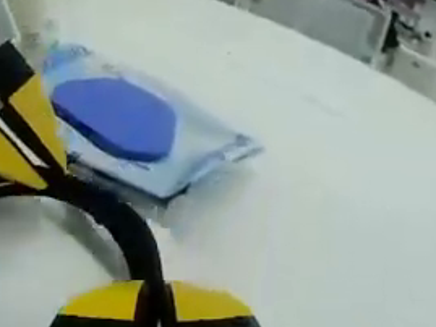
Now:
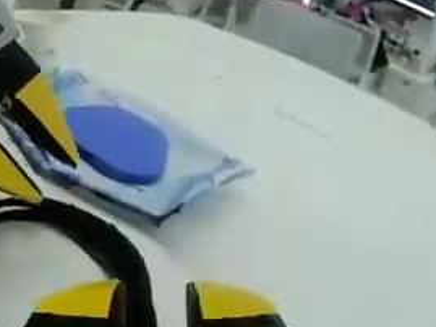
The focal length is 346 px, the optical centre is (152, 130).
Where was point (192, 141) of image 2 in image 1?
[201, 118]
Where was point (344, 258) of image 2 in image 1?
[359, 243]
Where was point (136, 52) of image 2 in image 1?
[144, 27]
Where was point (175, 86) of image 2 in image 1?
[184, 61]
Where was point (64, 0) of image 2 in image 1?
out of view
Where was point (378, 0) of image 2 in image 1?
out of view
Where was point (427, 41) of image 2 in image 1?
out of view
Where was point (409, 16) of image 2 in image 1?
out of view
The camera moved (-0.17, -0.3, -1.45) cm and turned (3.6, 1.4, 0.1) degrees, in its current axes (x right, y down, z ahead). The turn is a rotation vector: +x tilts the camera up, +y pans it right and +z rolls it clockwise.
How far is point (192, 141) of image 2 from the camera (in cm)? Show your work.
Same point in image 1: (201, 118)
Lens distortion: small
Without the rotation = (201, 118) rotated by (-3.6, -1.4, -0.1) degrees = (192, 140)
Shift in y = 140 - 141 = -1 px, too small to triangulate
Depth ≈ 29.7 cm
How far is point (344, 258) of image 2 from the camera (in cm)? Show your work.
Same point in image 1: (359, 243)
Lens distortion: too large to triangulate
Depth ≈ 22.3 cm
